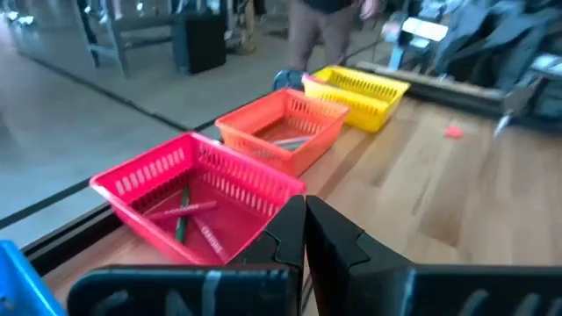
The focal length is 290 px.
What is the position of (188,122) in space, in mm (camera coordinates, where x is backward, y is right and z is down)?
(-2301, -764, -307)

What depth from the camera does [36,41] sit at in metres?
3.915

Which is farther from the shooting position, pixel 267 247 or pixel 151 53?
pixel 151 53

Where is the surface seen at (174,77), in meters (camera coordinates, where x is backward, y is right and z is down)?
(-3.140, -1.202, -0.917)

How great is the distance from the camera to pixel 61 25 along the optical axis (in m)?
4.137

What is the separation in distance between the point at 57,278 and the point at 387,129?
457mm

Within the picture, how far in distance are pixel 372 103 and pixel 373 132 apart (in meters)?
0.050

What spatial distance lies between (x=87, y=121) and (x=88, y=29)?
5.138 feet

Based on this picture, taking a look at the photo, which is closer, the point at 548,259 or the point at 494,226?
the point at 548,259

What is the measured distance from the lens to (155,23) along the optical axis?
10.293ft

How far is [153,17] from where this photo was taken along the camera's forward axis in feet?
10.212

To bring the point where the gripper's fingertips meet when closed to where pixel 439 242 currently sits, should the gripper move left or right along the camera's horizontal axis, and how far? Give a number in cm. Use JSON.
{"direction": "right", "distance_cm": 14.4}

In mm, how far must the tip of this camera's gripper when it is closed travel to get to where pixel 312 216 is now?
23

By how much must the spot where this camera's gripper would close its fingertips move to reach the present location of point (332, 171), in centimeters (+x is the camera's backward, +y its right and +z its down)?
(-25.8, 5.4, -0.5)

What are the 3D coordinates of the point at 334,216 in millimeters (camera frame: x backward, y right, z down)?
(-85, 15, 17)

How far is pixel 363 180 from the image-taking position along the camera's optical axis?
355mm

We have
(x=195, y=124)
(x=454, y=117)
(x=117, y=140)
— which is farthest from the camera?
(x=195, y=124)

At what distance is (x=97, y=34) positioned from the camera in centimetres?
326.1

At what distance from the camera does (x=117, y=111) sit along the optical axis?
94.77 inches

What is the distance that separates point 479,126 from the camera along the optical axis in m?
0.501

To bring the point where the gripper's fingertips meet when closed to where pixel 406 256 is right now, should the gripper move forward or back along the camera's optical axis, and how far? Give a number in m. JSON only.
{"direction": "forward", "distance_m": 0.154}

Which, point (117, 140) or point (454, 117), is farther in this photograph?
point (117, 140)

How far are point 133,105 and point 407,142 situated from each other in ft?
8.497

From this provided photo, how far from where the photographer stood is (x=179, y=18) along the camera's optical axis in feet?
9.735

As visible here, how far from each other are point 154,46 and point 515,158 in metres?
4.557

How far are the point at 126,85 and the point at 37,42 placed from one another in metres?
2.222

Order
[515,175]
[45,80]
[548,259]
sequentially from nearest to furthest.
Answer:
1. [548,259]
2. [515,175]
3. [45,80]
